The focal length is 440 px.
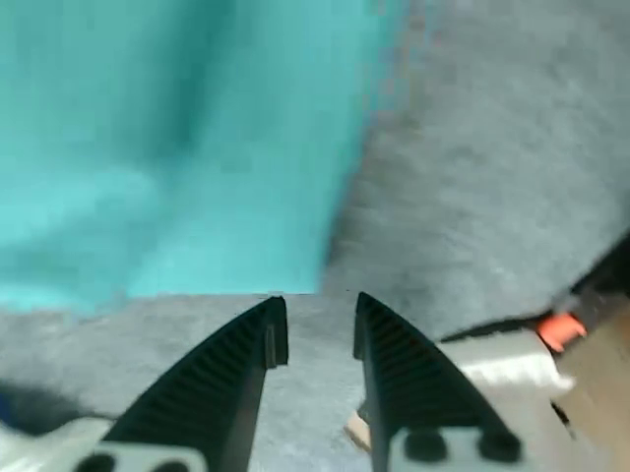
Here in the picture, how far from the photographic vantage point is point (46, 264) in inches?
6.03

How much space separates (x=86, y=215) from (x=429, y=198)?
119mm

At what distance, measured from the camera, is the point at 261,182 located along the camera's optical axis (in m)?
0.15

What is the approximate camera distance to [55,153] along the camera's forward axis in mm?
131

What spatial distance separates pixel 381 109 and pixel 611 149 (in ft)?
0.31

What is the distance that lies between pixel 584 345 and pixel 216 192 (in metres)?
0.21

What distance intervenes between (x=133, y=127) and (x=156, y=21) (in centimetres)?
3.1

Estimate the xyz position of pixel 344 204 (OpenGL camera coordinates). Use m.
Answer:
(0.011, 0.012, -0.160)

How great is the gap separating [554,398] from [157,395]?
23.9 centimetres

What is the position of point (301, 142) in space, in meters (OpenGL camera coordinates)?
(-0.004, 0.031, -0.142)

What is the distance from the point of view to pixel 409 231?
17.3 centimetres

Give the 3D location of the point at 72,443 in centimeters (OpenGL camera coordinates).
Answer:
(-10.3, -8.8, -18.9)

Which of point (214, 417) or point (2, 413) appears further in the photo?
point (2, 413)

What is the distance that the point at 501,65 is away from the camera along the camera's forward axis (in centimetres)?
13.9

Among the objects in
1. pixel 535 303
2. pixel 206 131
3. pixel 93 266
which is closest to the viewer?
pixel 206 131

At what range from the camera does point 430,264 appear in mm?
186

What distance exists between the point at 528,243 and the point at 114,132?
0.16 meters

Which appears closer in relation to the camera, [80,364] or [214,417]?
[214,417]

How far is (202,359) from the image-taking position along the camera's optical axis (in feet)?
0.34

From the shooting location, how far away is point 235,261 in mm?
166

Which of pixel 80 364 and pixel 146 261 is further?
pixel 80 364

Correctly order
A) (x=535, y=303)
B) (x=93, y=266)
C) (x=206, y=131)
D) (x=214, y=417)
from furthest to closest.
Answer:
(x=535, y=303) → (x=93, y=266) → (x=206, y=131) → (x=214, y=417)

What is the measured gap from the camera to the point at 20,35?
112mm
